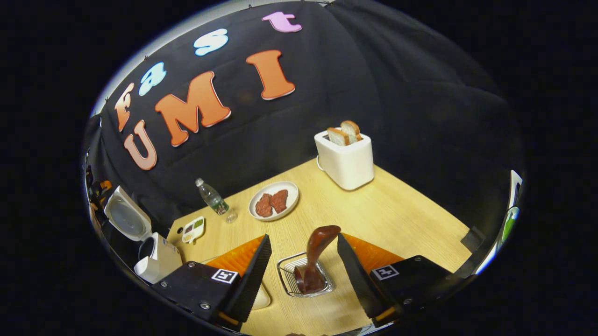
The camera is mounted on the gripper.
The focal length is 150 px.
Between the small condiment dish @ [193, 229] and the spot at pixel [366, 203], the nearer to the camera turns out to be the spot at pixel [366, 203].
A straight line from the small condiment dish @ [193, 229] to the white toaster @ [345, 159] would be 73 centimetres long.
The camera sees the white toaster @ [345, 159] at a depth of 38 centimetres.
The spot at pixel [244, 178] sits 72 centimetres from the camera.
